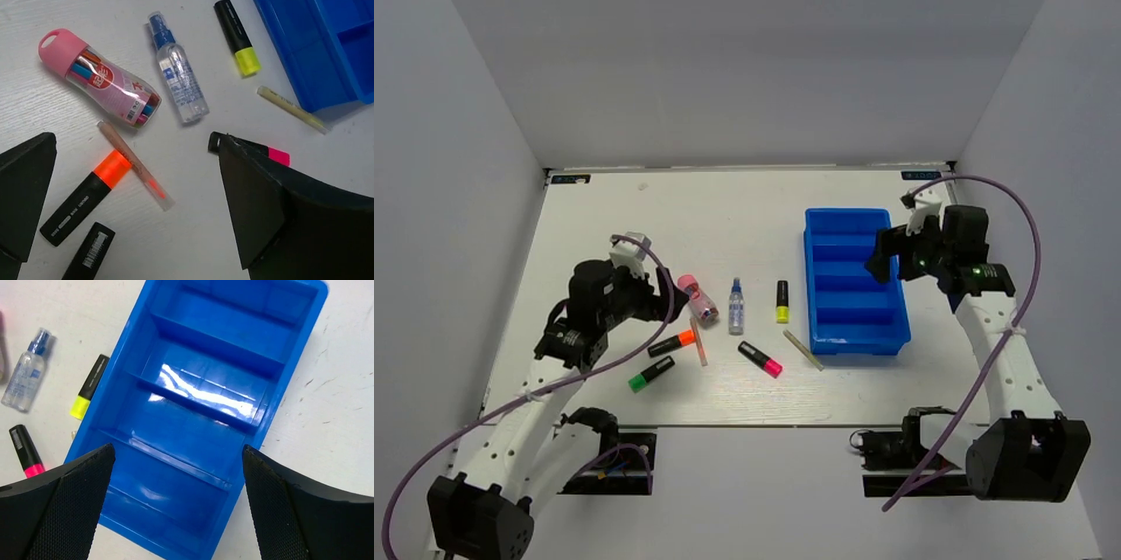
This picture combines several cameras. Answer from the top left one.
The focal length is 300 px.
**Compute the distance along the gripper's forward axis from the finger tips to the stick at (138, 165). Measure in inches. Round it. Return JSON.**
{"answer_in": 3}

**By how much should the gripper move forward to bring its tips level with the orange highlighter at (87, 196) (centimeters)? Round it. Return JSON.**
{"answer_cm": 3}

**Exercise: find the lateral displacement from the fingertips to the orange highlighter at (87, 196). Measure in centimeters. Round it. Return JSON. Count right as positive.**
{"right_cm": -5}

